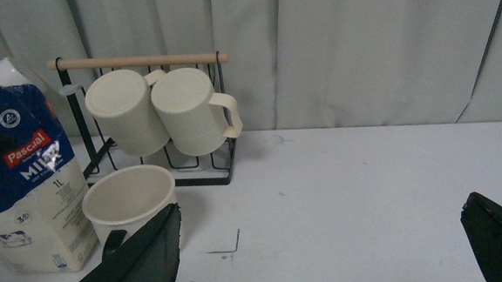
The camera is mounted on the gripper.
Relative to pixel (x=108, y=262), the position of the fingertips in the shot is higher.
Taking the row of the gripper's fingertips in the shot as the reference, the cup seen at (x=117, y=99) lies above it.
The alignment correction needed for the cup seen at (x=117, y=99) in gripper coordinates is 0.202m left and 0.107m down.
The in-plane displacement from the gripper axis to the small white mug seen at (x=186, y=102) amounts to 0.118m left and 0.109m down.
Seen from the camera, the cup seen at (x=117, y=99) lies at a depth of 0.411m.
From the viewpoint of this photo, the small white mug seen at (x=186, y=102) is 0.409m away.
